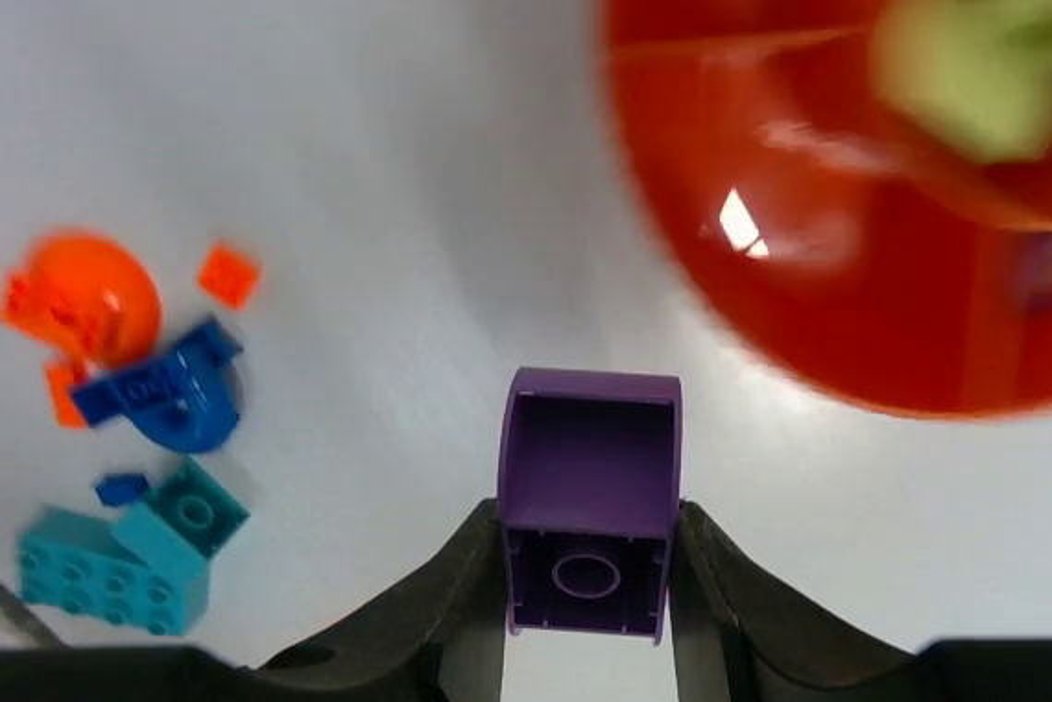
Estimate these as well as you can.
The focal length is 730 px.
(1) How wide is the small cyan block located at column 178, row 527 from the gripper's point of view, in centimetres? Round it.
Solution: 4 cm, roughly.
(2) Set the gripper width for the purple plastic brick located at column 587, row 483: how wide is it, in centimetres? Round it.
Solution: My estimate is 3 cm.
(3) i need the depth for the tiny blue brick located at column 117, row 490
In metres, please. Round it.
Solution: About 0.27 m.
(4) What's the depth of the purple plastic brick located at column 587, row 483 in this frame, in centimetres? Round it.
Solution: About 13 cm from the camera.
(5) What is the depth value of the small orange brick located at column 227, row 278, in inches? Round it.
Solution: Close to 9 in.
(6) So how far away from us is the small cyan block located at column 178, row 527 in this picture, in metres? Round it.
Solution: Maybe 0.26 m.
